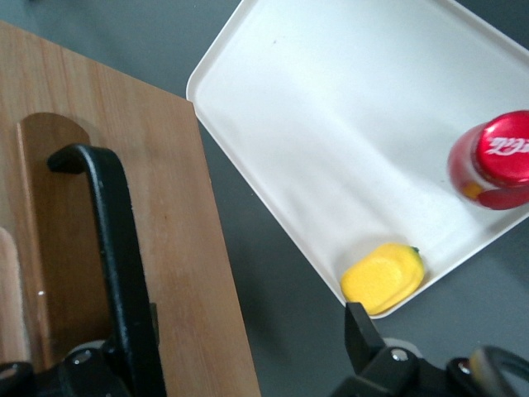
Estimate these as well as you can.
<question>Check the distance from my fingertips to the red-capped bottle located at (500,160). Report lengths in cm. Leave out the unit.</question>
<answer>16.7</answer>
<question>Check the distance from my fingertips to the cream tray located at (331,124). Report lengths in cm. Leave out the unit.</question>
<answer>24.7</answer>
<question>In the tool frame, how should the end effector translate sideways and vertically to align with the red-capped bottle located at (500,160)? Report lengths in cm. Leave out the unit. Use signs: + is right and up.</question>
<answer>[14.5, 7.1]</answer>
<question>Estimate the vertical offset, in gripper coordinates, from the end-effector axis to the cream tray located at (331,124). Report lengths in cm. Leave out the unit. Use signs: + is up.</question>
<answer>10.9</answer>
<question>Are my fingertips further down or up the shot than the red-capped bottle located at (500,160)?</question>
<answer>down</answer>
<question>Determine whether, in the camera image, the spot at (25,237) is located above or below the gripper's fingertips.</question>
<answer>above</answer>
